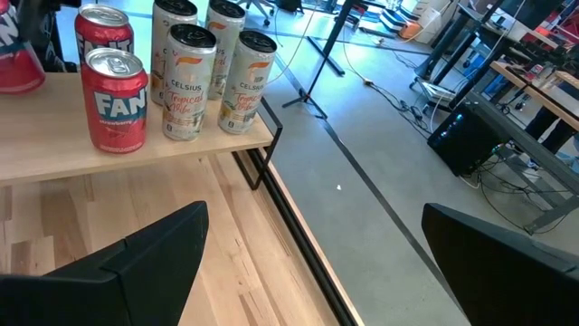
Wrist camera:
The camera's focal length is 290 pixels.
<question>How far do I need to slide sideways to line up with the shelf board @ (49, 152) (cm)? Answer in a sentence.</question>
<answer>The left/right displacement of the shelf board @ (49, 152) relative to the tool tip is 30.8 centimetres left.</answer>
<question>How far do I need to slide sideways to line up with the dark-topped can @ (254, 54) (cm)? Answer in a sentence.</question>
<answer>The left/right displacement of the dark-topped can @ (254, 54) relative to the tool tip is 6.5 centimetres left.</answer>
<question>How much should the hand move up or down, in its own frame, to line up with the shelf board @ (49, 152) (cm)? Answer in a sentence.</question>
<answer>The up/down offset of the shelf board @ (49, 152) from the tool axis, in the gripper frame, is 5.5 centimetres down.</answer>
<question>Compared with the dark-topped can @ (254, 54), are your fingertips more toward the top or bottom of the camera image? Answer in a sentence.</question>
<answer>The fingertips are closer to the bottom edge than the dark-topped can @ (254, 54).</answer>
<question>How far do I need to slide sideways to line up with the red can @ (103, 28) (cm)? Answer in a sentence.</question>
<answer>The left/right displacement of the red can @ (103, 28) relative to the tool tip is 24.7 centimetres left.</answer>
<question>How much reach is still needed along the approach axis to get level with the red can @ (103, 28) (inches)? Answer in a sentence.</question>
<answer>Moving straight along its axis, the tool tip reaches the level of the red can @ (103, 28) after 11.7 inches.</answer>
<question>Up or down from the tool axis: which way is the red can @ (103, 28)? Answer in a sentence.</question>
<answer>To aim directly at the red can @ (103, 28), the end effector must shift, in its own frame, up.</answer>
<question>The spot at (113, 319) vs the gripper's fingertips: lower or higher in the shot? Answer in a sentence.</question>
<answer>The spot at (113, 319) is lower in the shot.</answer>
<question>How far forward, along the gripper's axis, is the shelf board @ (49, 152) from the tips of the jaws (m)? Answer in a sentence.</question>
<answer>To be level with the shelf board @ (49, 152), the gripper must still advance 0.236 metres.</answer>
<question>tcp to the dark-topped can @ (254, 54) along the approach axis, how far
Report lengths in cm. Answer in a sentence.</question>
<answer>For the fingertips to be even with the dark-topped can @ (254, 54), the arm must advance 32.6 centimetres.</answer>
